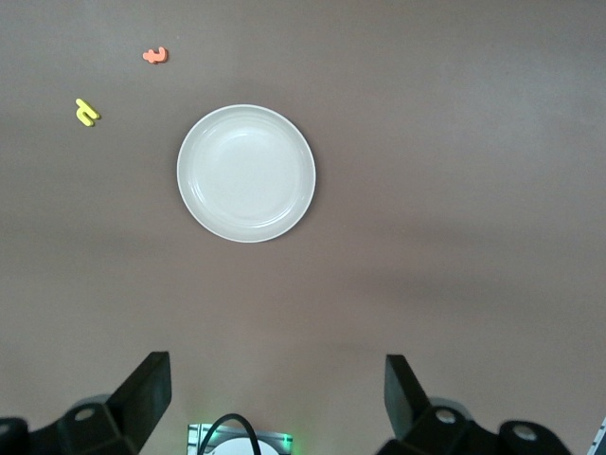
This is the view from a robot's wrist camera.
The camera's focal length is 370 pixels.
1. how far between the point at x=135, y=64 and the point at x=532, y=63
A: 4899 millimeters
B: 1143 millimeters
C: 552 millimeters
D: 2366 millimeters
C: 552 millimeters
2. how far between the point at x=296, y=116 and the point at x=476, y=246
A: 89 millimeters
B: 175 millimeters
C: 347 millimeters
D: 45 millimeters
C: 347 millimeters
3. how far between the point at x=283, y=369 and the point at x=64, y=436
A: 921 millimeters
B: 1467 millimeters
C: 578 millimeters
C: 578 millimeters
